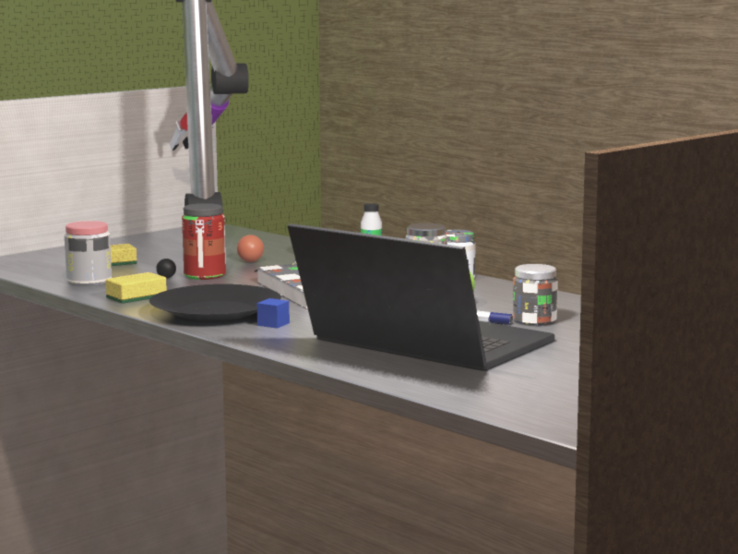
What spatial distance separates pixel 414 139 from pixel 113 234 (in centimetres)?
326.4

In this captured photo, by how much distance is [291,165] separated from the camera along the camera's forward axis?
6846 millimetres

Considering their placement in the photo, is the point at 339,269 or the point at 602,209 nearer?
the point at 602,209

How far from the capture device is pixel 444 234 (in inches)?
106.81

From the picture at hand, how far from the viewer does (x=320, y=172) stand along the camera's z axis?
6.96 meters

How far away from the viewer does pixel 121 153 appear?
324.2 cm

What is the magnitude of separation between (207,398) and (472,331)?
4.898 feet

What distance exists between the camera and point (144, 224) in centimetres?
331.6

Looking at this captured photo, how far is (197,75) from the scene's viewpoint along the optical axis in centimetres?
288.9

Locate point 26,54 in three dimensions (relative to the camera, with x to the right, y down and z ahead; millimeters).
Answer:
(-1415, -920, 5900)

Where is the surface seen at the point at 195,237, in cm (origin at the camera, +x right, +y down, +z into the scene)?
(-34.1, -7.7, 280.4)

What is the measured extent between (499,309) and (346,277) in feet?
1.36

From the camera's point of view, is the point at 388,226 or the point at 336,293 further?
the point at 388,226

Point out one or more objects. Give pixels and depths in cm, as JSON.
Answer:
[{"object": "battery", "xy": [495, 318], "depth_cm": 246.6}]

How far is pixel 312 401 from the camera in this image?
499.5cm

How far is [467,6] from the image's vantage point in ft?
19.69

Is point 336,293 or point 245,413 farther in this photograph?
point 245,413

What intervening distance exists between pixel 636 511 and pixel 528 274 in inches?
24.60
